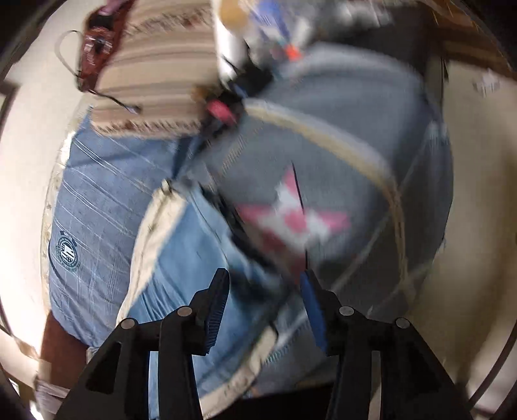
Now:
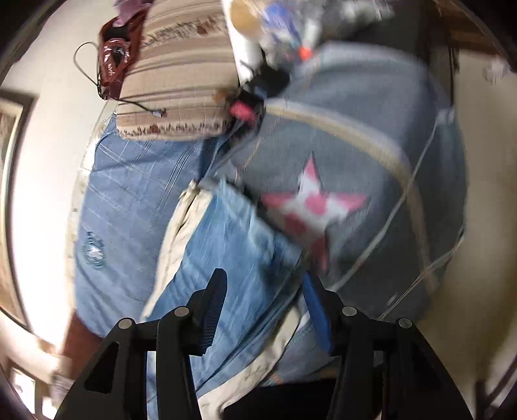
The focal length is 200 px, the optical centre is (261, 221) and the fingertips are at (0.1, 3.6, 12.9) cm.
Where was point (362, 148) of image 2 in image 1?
[346, 161]
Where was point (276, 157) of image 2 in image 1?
[255, 165]
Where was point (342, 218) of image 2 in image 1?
[323, 238]
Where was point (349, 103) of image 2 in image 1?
[337, 111]
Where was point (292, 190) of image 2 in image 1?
[271, 204]
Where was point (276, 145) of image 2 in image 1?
[255, 152]
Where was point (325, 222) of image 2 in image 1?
[305, 242]
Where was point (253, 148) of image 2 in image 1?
[230, 153]
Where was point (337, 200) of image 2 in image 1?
[318, 218]
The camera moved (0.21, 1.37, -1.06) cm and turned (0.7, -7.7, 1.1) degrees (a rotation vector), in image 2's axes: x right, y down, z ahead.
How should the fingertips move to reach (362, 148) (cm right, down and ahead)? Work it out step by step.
Same point in image 1: (346, 161)
Lens distortion: too large to triangulate
Depth by eye ≈ 14.4 cm
Right of the camera ≈ 8.4 cm
Down from the camera ≈ -6.0 cm
From the fingertips = (right, down, depth) - fingertips = (8.4, -6.0, 14.4) - (0.1, 3.6, 12.9) = (8.3, -9.6, 1.5) cm
If I closed now, would that point be between the fingertips? no
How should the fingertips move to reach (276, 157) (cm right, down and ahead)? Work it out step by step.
Same point in image 1: (255, 165)
Lens distortion: small
Corrected for the turn = (255, 165) rotated by (-0.7, 7.7, -1.1) degrees = (281, 167)
Parallax in y = 167 - 157 = 10 px
Pixels from centre = 167 - 221 = -54 px
Depth = (focal length * move down - pixels from centre * move ahead) / parallax = (200 * 1.37 - (-54) * (-1.06)) / 10 = (274 - 57.24) / 10 = 216.76 / 10 = 21.7 cm
Right of the camera ≈ 1.7 cm
Down from the camera ≈ -7.2 cm
From the fingertips = (right, down, depth) - fingertips = (1.7, -7.2, 21.7) - (0.1, 3.6, 12.9) = (1.6, -10.8, 8.8) cm
If I closed now, would that point be between the fingertips? no
